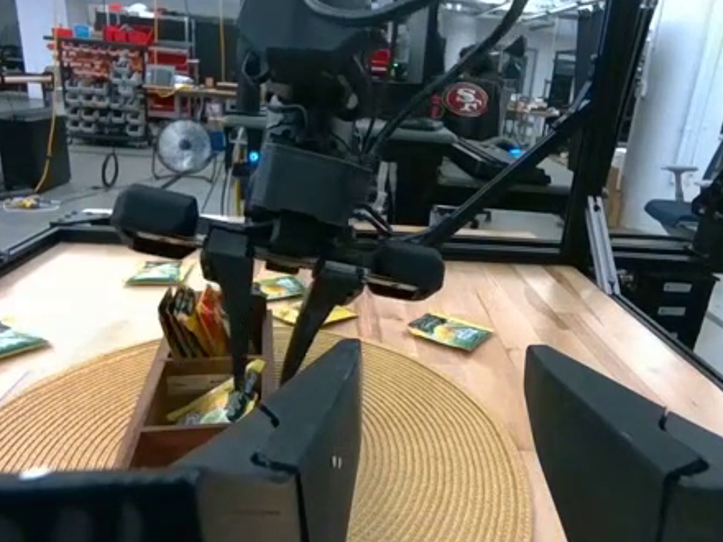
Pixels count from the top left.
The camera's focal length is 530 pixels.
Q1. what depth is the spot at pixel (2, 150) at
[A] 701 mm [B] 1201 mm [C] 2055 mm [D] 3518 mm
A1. D

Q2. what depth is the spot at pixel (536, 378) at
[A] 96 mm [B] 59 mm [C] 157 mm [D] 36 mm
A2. A

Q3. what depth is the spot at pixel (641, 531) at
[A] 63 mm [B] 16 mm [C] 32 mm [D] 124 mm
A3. A

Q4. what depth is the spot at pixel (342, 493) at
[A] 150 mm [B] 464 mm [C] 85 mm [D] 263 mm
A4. C

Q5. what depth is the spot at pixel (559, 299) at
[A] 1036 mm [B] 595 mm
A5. B

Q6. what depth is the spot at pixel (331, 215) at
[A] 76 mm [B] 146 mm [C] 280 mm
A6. C

